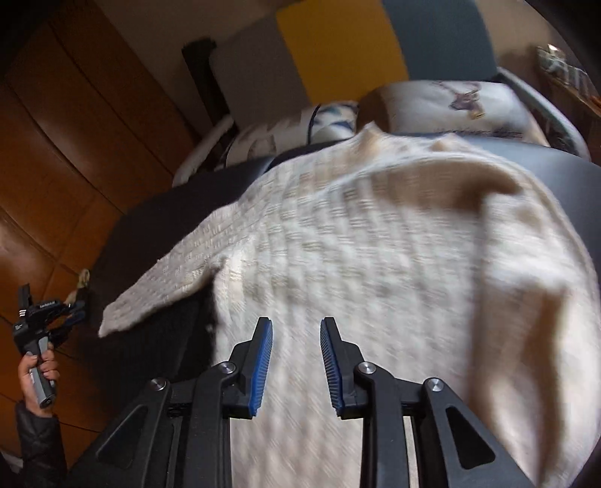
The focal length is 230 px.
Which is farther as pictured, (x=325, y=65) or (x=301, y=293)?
(x=325, y=65)

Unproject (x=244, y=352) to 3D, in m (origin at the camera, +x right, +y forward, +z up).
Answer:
(-0.022, 0.090, -0.039)

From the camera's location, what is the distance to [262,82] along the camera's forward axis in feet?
2.204

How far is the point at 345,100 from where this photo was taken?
26.53 inches

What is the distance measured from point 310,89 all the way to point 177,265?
29.47 inches

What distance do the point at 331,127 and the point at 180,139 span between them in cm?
97.2

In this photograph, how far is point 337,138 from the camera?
0.556 m

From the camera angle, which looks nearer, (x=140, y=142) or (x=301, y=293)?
(x=301, y=293)

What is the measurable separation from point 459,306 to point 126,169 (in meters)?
1.274

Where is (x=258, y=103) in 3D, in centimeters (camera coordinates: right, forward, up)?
(-14.9, 75.3, 61.1)

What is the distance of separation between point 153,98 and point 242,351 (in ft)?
4.604

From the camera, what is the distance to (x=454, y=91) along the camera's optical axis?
39.3cm

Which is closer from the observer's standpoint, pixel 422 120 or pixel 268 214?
pixel 268 214

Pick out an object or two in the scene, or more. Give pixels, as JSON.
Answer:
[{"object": "dark bed", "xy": [158, 225]}]

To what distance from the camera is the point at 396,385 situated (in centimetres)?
6.4

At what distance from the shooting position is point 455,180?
18.1 centimetres

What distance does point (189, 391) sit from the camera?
66mm

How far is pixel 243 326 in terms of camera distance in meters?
0.214
